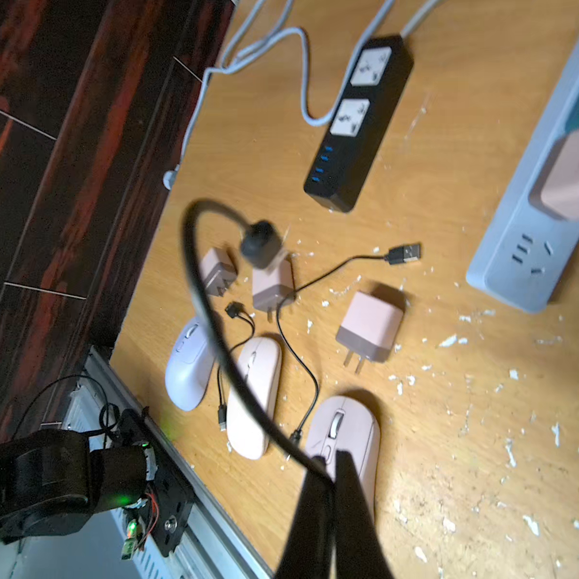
[request] Confirm or deny: the black power strip at pixel (335, 179) is wider than 0.03 m.
[reply] Yes
[request] distance from camera to the black power strip at pixel (335, 179) (meters)? A rough figure will do.
[reply] 0.31
